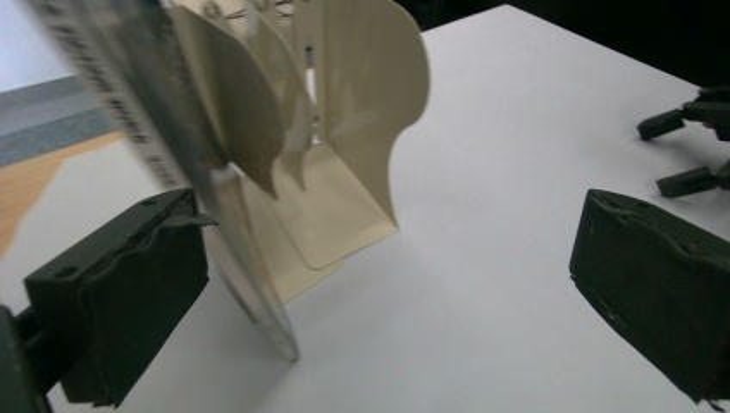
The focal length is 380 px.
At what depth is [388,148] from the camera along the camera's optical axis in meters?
0.29

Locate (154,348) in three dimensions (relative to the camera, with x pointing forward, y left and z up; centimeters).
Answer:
(7.3, 4.1, -2.8)

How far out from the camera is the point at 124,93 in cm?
8.4

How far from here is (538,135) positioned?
0.43 m

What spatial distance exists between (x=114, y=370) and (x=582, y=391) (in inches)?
10.96

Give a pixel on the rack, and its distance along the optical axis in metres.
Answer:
[362, 112], 0.307 metres

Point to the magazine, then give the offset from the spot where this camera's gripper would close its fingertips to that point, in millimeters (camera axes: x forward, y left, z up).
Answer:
(174,129), offset (-16, 59, 28)

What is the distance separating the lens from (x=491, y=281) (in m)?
0.30

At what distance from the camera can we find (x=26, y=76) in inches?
54.06

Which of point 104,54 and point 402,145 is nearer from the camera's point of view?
point 104,54

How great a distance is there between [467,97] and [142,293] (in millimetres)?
460

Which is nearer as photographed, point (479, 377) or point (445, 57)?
point (479, 377)

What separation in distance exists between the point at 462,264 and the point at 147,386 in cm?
23.9

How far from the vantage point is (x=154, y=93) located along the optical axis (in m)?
0.09

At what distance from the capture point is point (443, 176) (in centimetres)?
37.4

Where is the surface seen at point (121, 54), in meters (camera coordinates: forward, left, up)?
(0.080, 0.052, 0.033)

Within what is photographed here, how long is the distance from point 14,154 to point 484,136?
1585 millimetres

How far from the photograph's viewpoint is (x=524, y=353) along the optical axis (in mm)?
261

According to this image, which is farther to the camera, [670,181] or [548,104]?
[548,104]
